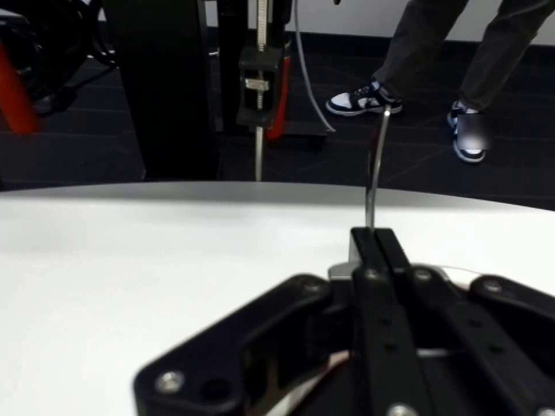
For this image, determine the depth of point 6,201. I need it in metres. Format: JSON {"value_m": 0.28}
Roughly how much farther back than point 186,401 is point 66,338 (metres)? Format: JSON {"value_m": 0.14}
Report the depth value at point 55,134. I need it in metres. Format: JSON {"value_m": 1.39}
Distance of point 390,97 from the lens (metres)? Format: JSON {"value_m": 1.47}
